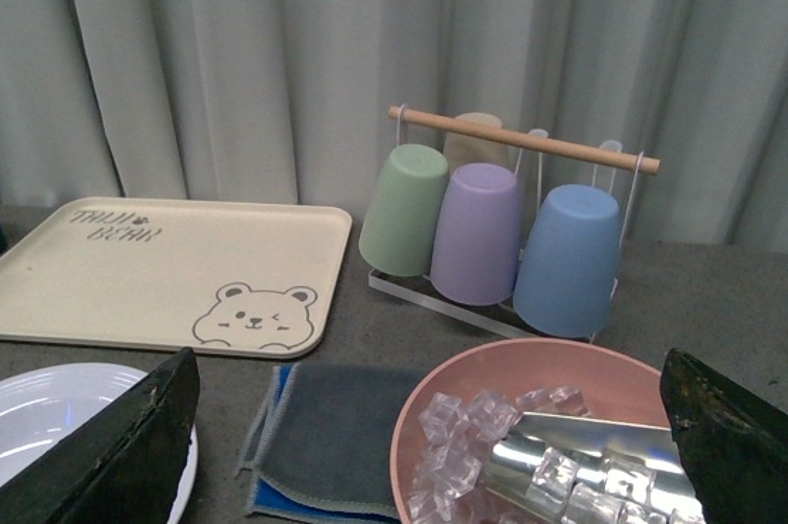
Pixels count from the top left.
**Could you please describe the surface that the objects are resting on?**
A dark grey tabletop

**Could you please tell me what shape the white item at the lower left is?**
The white item at the lower left is round.

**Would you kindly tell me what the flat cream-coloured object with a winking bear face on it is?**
A serving tray

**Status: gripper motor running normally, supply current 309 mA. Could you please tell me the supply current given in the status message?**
The supply current is 309 mA.

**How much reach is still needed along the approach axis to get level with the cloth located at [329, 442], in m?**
0.21

